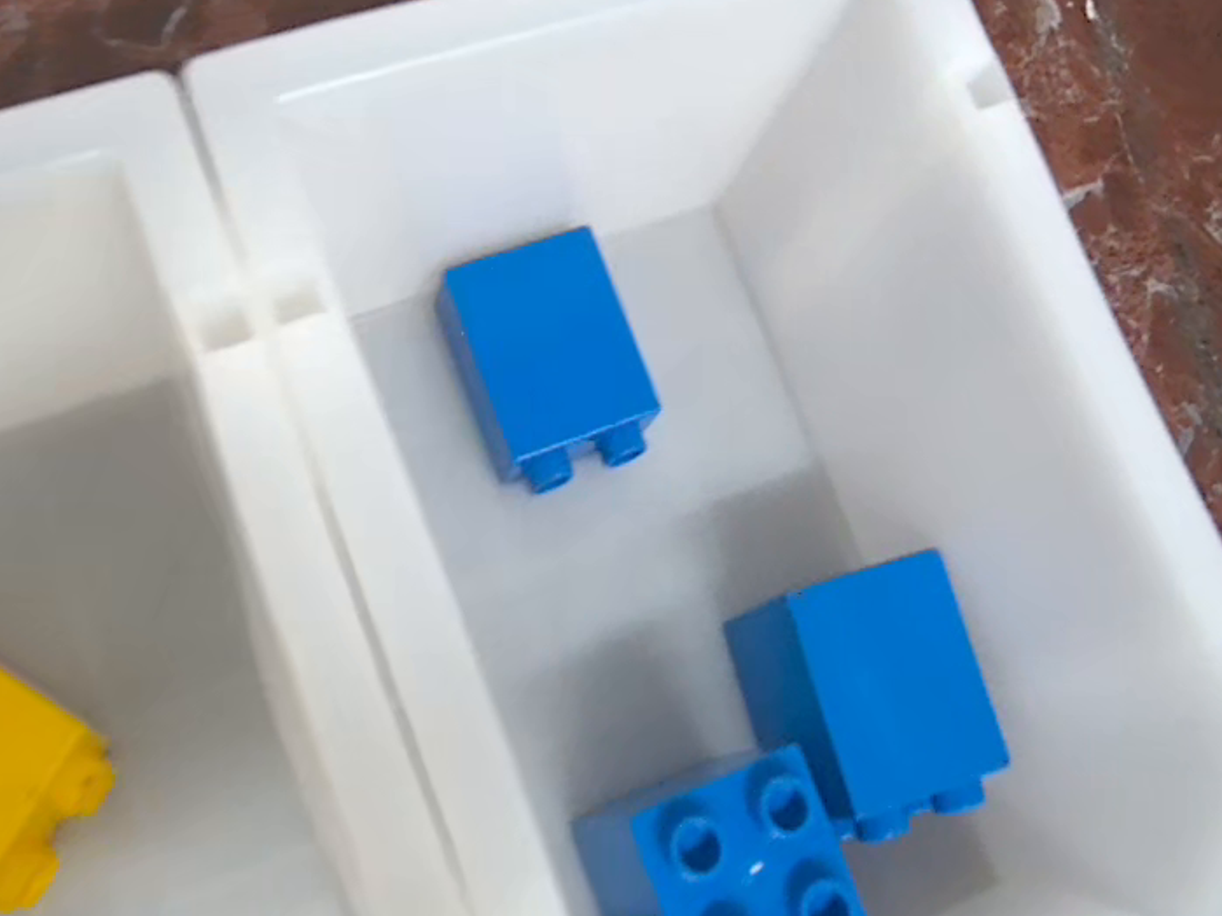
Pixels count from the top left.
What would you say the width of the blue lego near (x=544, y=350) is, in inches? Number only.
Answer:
1.3
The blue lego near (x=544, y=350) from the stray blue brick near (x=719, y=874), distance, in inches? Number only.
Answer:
3.8
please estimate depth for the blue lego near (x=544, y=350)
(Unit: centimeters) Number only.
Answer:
22.5
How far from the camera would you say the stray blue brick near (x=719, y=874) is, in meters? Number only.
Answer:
0.182
